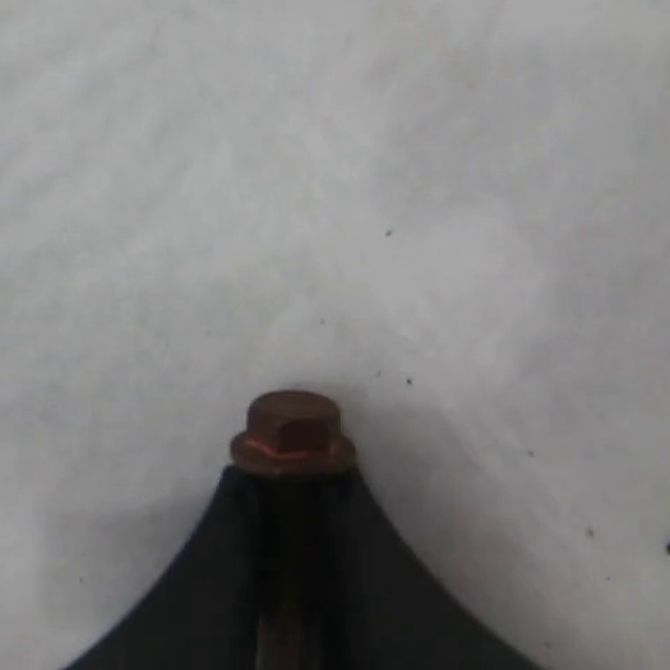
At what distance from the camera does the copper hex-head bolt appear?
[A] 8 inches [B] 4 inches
[B]

